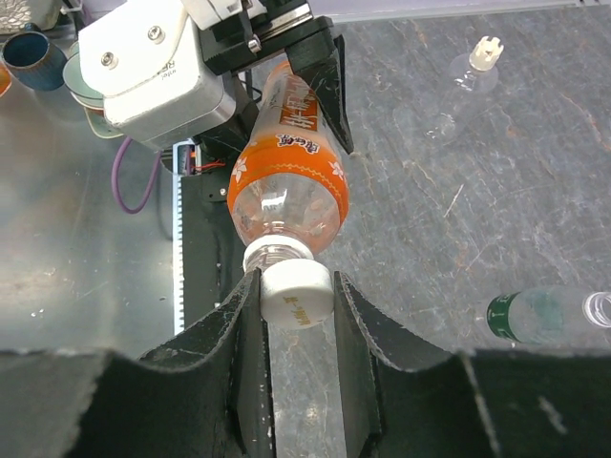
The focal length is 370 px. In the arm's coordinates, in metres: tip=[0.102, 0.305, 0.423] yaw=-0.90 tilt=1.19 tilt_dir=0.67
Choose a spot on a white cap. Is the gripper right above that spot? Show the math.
White cap: at (297, 295)
Where the gripper would land: (299, 282)
Gap right in the image: about -0.001 m
Gap up in the image: about -0.007 m
Image right, in the arm's axes = (cos(yaw), sin(yaw)) = (cos(-0.90), sin(-0.90)) = (0.622, -0.783)
Image up, in the arm's axes = (-sin(yaw), cos(yaw)) = (0.783, 0.622)
Move = gap right * image right + gap up * image up = -0.001 * (0.622, -0.783) + (-0.007) * (0.783, 0.622) = (-0.006, -0.004) m
Goal = tip + move = (0.102, 0.305) + (-0.006, -0.004) = (0.096, 0.301) m
Length of the move = sqrt((-0.006)^2 + (-0.004)^2) = 0.007 m
Lined up (within 0.02 m)? 0.007 < 0.02, so yes
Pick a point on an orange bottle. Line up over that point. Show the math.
Orange bottle: at (286, 182)
Where the gripper would land: (299, 282)
Gap right in the image: about -0.005 m
Gap up in the image: about 0.046 m
Image right, in the arm's axes = (cos(yaw), sin(yaw)) = (cos(-0.90), sin(-0.90)) = (0.622, -0.783)
Image up, in the arm's axes = (-sin(yaw), cos(yaw)) = (0.783, 0.622)
Move = gap right * image right + gap up * image up = -0.005 * (0.622, -0.783) + 0.046 * (0.783, 0.622) = (0.033, 0.033) m
Goal = tip + move = (0.102, 0.305) + (0.033, 0.033) = (0.135, 0.338) m
Length of the move = sqrt(0.033^2 + 0.033^2) = 0.047 m
Lined up before moving (within 0.02 m)? 0.047 >= 0.02, so no
